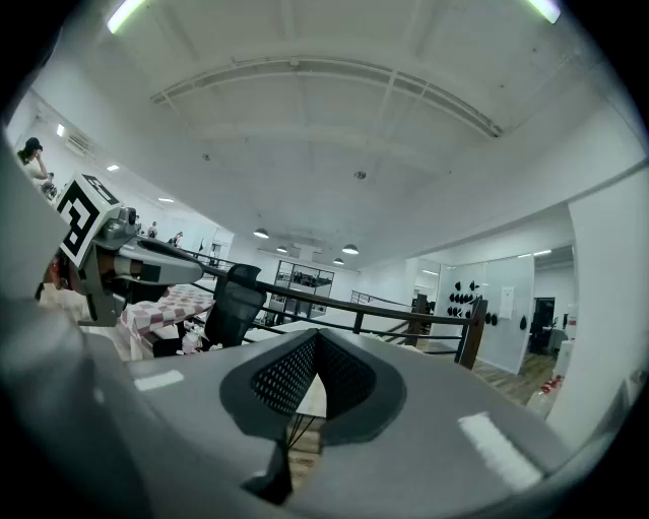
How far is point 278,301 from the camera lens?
284.28 inches

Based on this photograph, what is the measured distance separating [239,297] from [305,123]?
9.387ft

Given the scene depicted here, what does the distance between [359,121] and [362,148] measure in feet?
1.807

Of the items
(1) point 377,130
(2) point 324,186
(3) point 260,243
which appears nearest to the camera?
(1) point 377,130

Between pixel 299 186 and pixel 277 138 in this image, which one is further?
pixel 299 186

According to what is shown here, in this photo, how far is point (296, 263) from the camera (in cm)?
732.6

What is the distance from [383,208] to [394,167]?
1449 millimetres

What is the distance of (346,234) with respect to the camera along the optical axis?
5.736m

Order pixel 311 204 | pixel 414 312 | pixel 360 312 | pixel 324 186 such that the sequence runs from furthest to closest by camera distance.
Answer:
pixel 311 204, pixel 324 186, pixel 414 312, pixel 360 312

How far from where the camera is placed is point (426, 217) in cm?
286.7

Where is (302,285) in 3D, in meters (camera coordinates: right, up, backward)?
(-1.048, -1.245, -7.127)

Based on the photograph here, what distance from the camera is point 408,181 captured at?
2.907m

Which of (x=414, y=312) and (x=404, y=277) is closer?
(x=414, y=312)

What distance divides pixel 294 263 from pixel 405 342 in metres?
5.722

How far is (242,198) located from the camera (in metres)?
4.389

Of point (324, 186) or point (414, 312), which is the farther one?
point (324, 186)

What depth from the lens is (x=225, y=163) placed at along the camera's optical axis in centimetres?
296.6

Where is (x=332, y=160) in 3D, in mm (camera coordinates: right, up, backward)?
(177, 2036, -2844)

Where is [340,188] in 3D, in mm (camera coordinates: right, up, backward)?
(409, 1765, -3596)

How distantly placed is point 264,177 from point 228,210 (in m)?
2.265

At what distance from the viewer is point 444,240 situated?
230.4cm

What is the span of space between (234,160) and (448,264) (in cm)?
658.6

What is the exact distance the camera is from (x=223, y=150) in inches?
103.38
